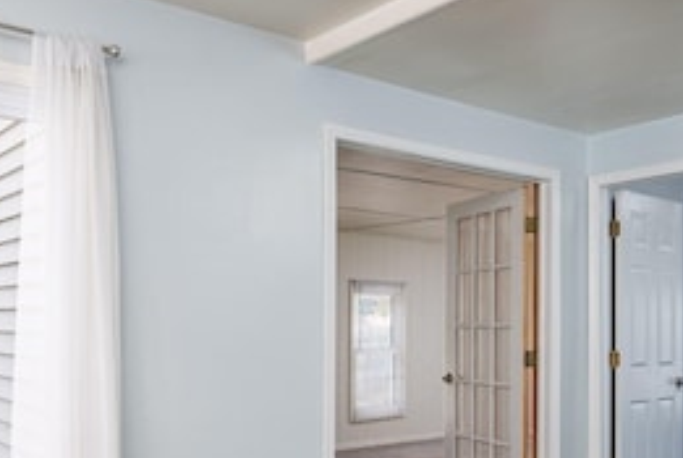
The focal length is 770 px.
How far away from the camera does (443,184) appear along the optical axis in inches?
242

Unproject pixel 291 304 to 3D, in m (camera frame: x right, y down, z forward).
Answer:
(-0.22, 0.34, 3.37)

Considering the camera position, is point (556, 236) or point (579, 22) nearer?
point (579, 22)

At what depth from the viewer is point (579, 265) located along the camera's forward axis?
4.76 meters

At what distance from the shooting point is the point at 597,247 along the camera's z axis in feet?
15.6

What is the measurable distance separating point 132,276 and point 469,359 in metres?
2.91

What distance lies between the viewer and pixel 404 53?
3413 millimetres

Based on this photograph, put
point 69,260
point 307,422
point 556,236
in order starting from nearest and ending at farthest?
1. point 69,260
2. point 307,422
3. point 556,236

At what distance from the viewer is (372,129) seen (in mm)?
3765

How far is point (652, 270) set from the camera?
5017mm

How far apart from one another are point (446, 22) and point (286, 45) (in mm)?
747

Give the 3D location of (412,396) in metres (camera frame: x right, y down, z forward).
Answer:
(0.81, 1.98, 8.97)

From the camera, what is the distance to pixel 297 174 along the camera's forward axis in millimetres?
3441

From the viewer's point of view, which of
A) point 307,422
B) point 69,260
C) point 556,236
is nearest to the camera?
point 69,260

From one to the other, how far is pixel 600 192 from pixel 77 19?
3250 mm

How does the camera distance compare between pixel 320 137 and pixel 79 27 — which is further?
pixel 320 137

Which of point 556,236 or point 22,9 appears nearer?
point 22,9

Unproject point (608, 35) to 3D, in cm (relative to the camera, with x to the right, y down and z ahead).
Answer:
(105, -76, 321)

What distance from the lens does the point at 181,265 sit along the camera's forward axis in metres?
3.04

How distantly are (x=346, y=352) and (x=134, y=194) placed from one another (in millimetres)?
5686

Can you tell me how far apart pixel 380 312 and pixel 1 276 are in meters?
6.35

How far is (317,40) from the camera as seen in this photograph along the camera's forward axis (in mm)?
3444

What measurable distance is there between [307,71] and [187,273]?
1090mm
